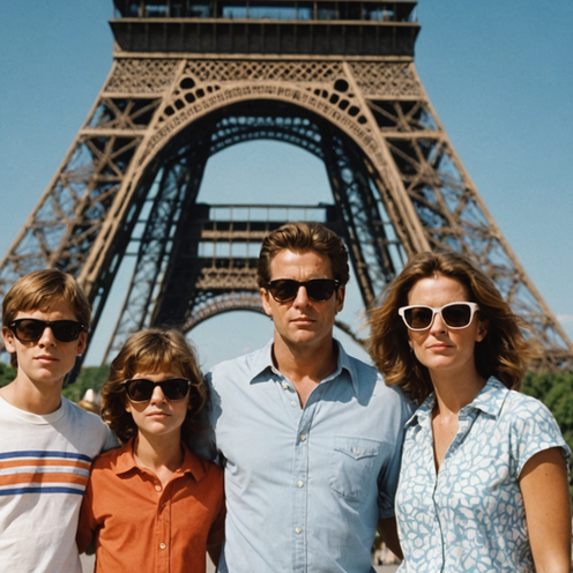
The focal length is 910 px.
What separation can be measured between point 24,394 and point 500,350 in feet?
5.83

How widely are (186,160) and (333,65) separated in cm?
904

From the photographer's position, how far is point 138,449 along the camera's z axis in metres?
3.44

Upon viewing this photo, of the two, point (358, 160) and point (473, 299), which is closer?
point (473, 299)

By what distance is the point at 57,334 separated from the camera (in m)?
3.36

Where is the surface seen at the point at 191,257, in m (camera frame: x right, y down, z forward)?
(-4.23, -1.31, 40.28)

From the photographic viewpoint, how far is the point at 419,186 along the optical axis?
3125cm

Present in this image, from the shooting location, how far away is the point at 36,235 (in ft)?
96.5

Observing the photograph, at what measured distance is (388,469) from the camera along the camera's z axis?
3.37 meters

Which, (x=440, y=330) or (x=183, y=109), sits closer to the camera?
(x=440, y=330)

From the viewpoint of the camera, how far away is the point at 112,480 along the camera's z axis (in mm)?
3332

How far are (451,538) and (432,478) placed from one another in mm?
203

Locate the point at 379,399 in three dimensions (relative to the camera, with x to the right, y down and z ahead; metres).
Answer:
(0.35, 0.42, 3.40)

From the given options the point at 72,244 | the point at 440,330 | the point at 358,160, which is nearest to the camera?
the point at 440,330

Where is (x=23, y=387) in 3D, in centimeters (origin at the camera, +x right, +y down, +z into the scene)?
(-98, 38, 335)

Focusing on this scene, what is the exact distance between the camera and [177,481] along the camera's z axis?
3.34 meters

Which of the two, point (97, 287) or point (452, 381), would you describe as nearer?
point (452, 381)

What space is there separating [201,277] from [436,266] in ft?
122

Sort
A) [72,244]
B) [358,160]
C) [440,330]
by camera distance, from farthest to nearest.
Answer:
[358,160]
[72,244]
[440,330]

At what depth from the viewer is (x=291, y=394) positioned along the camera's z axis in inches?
134

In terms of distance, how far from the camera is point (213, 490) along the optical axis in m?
3.40

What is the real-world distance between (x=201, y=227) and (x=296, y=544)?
124 feet

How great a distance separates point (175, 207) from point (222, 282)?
420 cm
